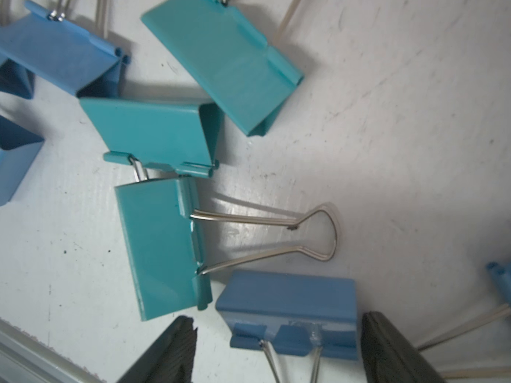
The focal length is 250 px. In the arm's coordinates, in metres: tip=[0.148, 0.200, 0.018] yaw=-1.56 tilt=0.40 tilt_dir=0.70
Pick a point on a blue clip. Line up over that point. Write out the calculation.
Blue clip: at (289, 300)
Going straight down, the gripper lands at: (268, 322)
Error right in the picture ~ 0.008 m
Error up in the picture ~ 0.014 m
Picture right, in the arm's axes = (cos(yaw), sin(yaw)) = (cos(-1.56), sin(-1.56)) = (0.011, -1.000)
Picture up, in the arm's axes = (-sin(yaw), cos(yaw)) = (1.000, 0.011)
Move = error right * picture right + error up * picture up = 0.008 * (0.011, -1.000) + 0.014 * (1.000, 0.011) = (0.014, -0.008) m
Goal = tip + move = (0.148, 0.200) + (0.014, -0.008) = (0.162, 0.192) m
Length of the move = sqrt(0.014**2 + (-0.008)**2) = 0.016 m
Lined up already (within 0.02 m)? 0.016 < 0.02, so yes
